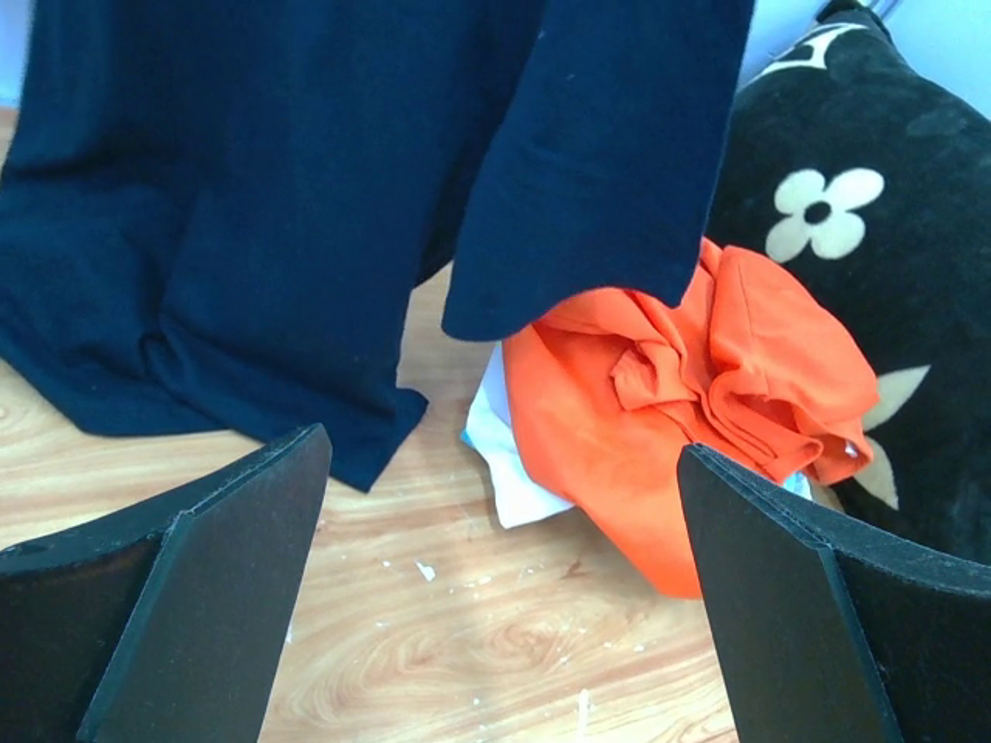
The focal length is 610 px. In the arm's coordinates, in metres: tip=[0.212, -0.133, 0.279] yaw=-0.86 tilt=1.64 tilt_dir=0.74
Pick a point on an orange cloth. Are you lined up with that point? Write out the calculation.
Orange cloth: at (748, 372)
Where the gripper would land, going straight down: (313, 726)
Error right in the picture ≈ 0.208 m
Error up in the picture ≈ 0.191 m
Picture right, in the arm's axes = (cos(yaw), sin(yaw)) = (cos(-0.86), sin(-0.86)) = (0.652, -0.758)
Picture up, in the arm's axes = (-sin(yaw), cos(yaw)) = (0.758, 0.652)
Move = error right × picture right + error up × picture up = 0.208 × (0.652, -0.758) + 0.191 × (0.758, 0.652) = (0.280, -0.033) m
Goal = tip + move = (0.212, -0.133) + (0.280, -0.033) = (0.492, -0.166) m
Length of the move = √(0.280² + (-0.033)²) = 0.282 m
Lined up (within 0.02 m)? 0.282 ≥ 0.02, so no
